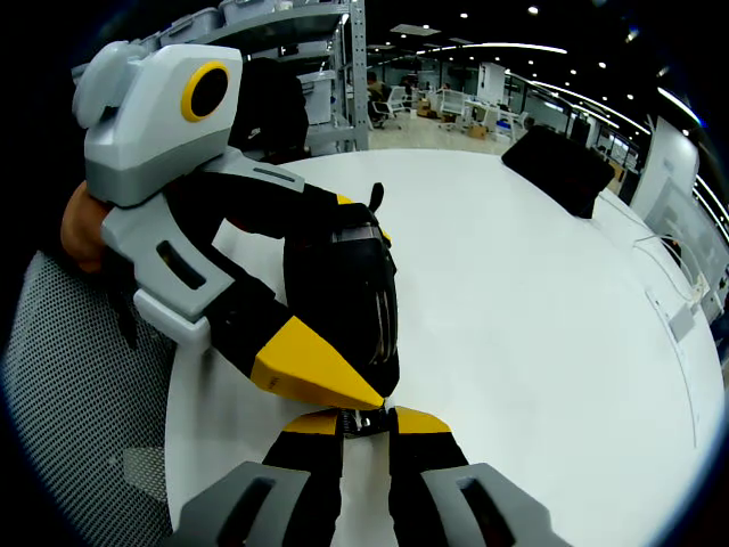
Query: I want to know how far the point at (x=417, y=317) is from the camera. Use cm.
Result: Close to 16.7 centimeters.
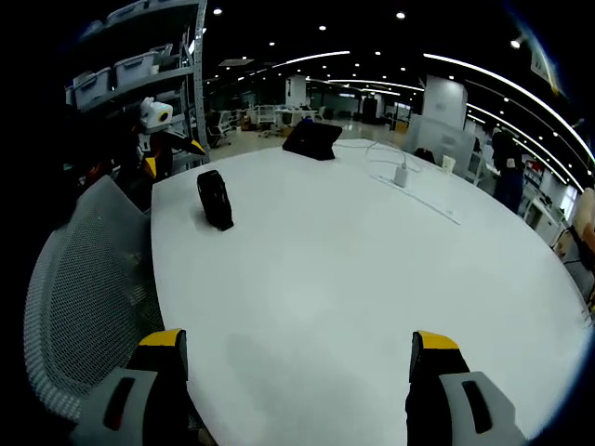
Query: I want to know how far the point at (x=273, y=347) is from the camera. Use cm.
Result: Close to 17.3 centimeters.
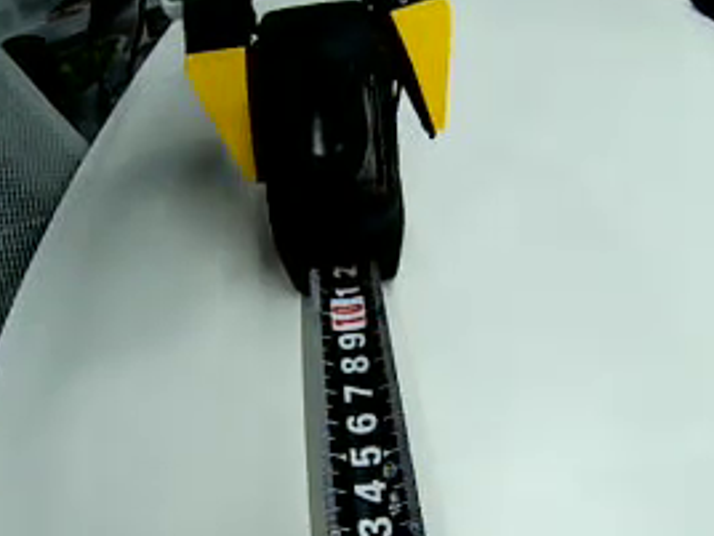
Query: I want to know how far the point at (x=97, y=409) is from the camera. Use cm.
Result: Close to 16.5 centimeters.
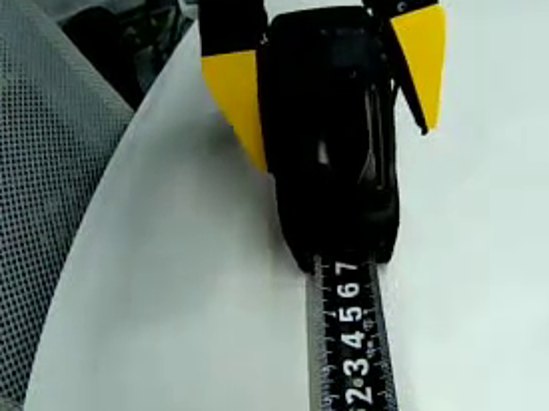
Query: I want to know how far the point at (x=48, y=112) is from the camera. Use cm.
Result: Close to 27.1 centimeters.
